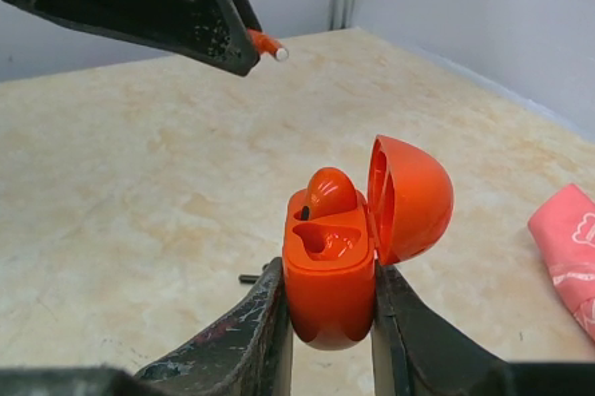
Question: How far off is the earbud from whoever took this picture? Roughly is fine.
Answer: 13 cm.

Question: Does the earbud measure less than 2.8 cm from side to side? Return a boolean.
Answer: True

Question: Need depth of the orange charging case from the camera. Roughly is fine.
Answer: 11 cm.

